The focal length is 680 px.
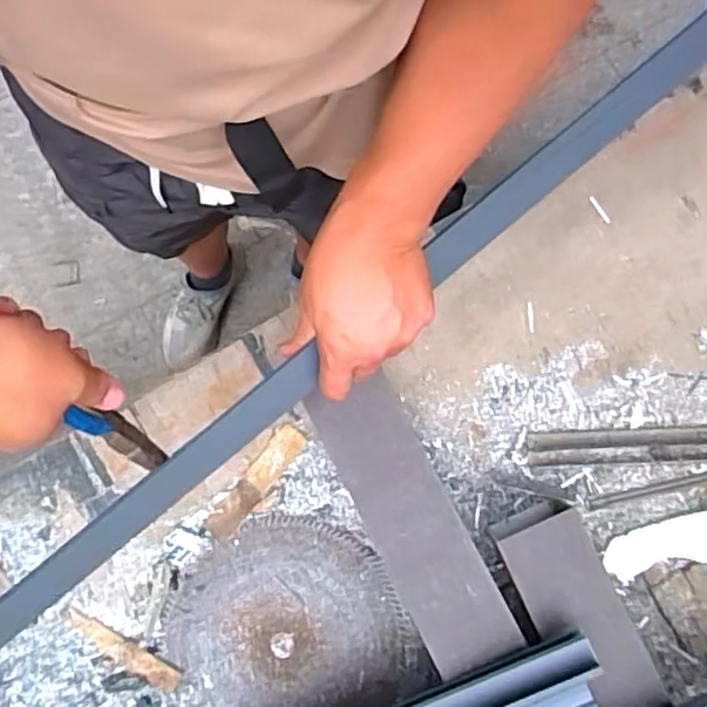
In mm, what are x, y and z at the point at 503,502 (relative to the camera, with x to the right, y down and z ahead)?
(157, 152, 734)

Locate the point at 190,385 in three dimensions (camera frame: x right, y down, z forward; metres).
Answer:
(-0.171, 0.030, 0.716)

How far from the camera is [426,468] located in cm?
64.4

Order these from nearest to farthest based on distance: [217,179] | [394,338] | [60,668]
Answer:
1. [394,338]
2. [217,179]
3. [60,668]

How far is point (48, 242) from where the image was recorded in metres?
1.466

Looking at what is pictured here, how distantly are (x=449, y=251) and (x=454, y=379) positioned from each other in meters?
0.211

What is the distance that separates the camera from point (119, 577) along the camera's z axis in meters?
0.721

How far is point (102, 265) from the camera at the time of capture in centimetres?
145.8

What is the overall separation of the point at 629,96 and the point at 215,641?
25.26 inches

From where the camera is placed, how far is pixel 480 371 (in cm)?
74.1

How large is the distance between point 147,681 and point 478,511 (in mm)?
375

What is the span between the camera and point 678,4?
1.538 m

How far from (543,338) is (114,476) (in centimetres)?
47.6

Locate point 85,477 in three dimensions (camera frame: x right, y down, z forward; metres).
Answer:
(-0.275, 0.124, 0.708)

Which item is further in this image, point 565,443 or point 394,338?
point 565,443

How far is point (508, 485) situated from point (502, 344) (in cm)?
14.9

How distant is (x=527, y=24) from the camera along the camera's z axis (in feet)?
1.194

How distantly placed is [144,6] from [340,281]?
231 millimetres

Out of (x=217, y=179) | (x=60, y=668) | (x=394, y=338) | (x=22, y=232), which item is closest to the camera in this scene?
(x=394, y=338)

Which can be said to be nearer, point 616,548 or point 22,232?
point 616,548

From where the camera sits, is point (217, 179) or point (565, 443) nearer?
point (217, 179)

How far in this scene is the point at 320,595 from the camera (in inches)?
28.35

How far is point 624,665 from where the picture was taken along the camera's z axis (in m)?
0.635
